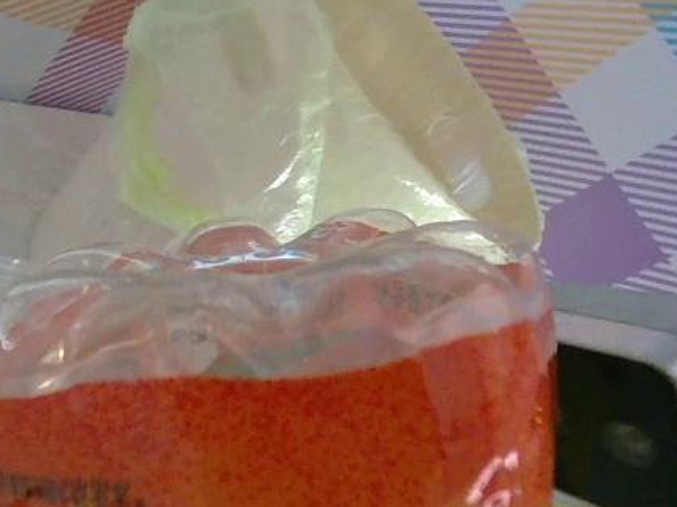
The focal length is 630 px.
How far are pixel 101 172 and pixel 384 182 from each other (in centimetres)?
20.3

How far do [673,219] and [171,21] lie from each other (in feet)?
1.51

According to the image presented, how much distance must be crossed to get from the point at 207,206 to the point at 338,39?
0.865ft

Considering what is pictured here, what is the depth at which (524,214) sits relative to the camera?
47.8 centimetres

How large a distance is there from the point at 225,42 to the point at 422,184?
0.368ft

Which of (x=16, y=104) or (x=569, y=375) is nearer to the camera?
(x=569, y=375)

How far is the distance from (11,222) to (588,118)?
50.1 centimetres

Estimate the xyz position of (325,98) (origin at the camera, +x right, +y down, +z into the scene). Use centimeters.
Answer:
(-0.6, -6.9, 28.2)

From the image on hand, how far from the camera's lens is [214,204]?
0.996 ft

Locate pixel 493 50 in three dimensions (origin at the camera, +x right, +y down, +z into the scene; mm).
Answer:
(147, -194, 624)

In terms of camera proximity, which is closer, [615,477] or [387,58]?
[615,477]

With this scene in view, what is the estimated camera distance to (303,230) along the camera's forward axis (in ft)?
1.01

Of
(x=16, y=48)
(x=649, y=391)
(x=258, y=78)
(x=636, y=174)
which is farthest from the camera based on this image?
(x=636, y=174)

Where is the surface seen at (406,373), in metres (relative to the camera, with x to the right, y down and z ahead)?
(0.006, 0.011, 0.055)

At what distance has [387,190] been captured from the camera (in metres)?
0.30

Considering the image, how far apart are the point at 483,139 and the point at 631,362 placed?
41.7 centimetres

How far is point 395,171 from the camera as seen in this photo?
0.30 metres

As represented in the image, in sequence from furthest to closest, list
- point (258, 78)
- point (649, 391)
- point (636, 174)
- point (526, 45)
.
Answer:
point (526, 45), point (636, 174), point (258, 78), point (649, 391)

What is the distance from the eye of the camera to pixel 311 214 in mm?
304

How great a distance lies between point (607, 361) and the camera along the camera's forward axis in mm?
119

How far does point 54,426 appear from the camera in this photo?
48 mm

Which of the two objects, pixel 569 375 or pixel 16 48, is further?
pixel 16 48

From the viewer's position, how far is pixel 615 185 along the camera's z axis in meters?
0.58
